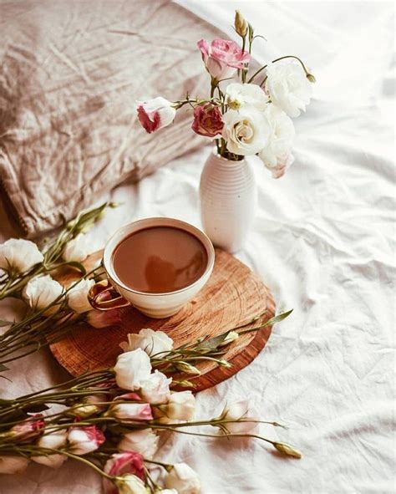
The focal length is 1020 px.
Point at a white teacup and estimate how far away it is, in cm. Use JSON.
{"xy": [142, 299], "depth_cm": 104.6}
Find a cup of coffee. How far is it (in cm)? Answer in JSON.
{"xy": [154, 267], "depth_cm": 108.5}
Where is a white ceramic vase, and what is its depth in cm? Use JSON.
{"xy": [227, 201], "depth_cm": 114.9}
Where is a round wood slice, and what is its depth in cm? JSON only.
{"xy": [185, 326], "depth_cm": 109.1}
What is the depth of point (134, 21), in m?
1.282
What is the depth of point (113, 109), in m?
1.235
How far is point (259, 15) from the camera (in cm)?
133.9
